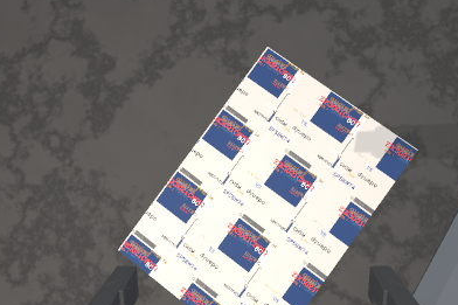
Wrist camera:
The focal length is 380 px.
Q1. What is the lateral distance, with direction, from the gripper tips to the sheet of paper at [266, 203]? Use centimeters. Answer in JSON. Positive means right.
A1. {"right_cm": 1.6}

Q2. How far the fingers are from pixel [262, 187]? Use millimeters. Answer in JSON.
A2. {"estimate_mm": 268}

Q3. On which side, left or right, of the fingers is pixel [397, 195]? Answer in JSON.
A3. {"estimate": "right"}

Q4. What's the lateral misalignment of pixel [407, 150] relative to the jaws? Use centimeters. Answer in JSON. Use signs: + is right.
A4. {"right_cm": 17.4}

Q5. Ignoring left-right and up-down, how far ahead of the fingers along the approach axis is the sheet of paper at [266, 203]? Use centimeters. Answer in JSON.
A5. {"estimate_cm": 25.7}

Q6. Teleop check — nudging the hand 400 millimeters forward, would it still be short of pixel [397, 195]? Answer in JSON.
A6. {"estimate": false}

